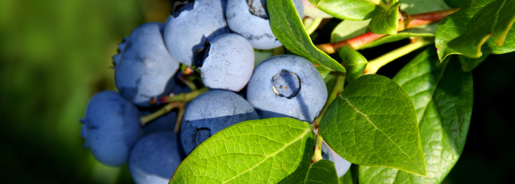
true distance the blueberry at pixel (145, 65) to the berry stem at pixel (402, 27) = 5 cm
estimated depth of the berry stem at pixel (402, 27) = 7 cm
viewer distance to the blueberry at pixel (145, 65) = 9 cm
measured depth of the spot at (428, 117) = 8 cm
distance from camera to the spot at (137, 42) = 9 cm
